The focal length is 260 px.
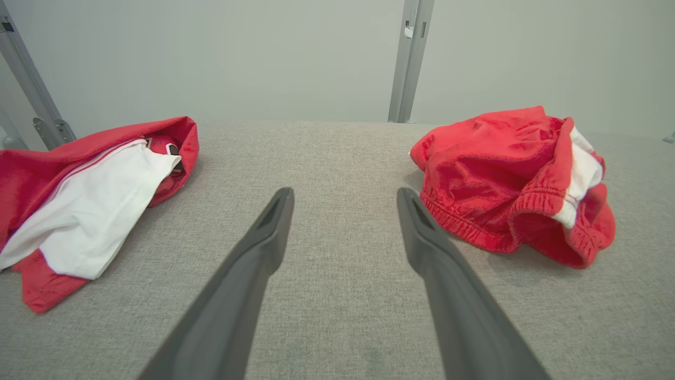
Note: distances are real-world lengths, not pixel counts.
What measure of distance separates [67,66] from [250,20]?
0.515m

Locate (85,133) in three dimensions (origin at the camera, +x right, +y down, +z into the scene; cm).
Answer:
(-77.4, -15.0, 75.7)

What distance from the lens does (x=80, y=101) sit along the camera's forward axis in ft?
2.294

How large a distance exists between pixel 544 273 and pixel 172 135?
37.7 centimetres

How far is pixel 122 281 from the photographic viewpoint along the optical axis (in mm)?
186

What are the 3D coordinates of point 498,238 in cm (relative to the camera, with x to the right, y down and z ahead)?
(13.3, 4.7, 21.3)

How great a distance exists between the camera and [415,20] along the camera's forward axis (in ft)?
2.065

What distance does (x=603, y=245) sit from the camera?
0.627 feet

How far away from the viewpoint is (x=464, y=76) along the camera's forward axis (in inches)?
27.95

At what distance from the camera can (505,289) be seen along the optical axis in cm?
18.9

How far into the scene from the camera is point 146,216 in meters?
0.237

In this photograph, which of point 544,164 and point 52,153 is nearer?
point 544,164

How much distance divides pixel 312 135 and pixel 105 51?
667mm

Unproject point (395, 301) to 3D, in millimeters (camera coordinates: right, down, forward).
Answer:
(40, 84, 181)

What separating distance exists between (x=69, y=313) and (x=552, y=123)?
1.346 feet

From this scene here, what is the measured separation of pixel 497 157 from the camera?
19.4 centimetres

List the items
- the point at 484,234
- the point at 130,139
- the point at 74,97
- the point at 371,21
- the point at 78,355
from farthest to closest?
the point at 74,97, the point at 371,21, the point at 130,139, the point at 484,234, the point at 78,355

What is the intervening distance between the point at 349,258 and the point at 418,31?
0.649 m

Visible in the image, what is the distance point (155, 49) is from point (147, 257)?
666mm

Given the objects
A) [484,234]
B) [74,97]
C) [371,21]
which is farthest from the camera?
[74,97]

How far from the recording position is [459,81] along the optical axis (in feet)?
2.351

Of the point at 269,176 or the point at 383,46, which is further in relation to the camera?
the point at 383,46

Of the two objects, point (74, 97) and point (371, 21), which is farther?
point (74, 97)
